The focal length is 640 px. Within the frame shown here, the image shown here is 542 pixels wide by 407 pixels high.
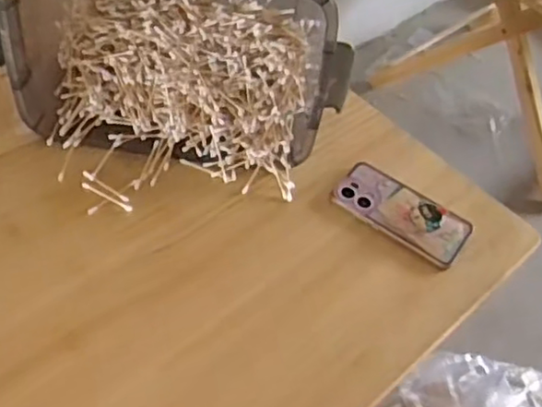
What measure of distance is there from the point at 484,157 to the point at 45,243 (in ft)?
4.75

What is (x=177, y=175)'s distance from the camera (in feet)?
2.59

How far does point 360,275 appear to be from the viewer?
28.82 inches

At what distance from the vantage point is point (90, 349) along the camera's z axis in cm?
66.9

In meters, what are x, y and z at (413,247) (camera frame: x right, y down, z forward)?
(0.165, 0.050, 0.759)

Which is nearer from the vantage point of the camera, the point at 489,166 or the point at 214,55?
the point at 214,55

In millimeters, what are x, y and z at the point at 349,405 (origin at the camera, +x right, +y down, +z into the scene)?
(76, 195, 640)

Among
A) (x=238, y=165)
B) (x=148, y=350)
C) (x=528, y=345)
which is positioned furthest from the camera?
(x=528, y=345)

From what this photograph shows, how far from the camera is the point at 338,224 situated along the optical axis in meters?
0.77

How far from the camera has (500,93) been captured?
1763 mm

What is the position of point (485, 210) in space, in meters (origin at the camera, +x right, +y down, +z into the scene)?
(0.266, 0.008, 0.815)

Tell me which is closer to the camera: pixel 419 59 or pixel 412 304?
pixel 412 304

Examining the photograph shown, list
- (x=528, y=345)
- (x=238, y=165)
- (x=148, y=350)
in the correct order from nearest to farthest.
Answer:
(x=148, y=350), (x=238, y=165), (x=528, y=345)

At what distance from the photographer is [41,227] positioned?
2.408 feet

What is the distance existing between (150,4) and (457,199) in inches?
18.15

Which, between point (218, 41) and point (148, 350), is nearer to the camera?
point (148, 350)

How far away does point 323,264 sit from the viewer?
0.72 metres

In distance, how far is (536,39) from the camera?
2.23m

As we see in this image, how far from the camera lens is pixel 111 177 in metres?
0.78

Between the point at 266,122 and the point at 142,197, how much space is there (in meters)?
0.18

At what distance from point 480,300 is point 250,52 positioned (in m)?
0.40

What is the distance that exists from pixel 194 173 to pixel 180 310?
18.3 centimetres

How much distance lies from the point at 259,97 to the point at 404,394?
26.61 inches
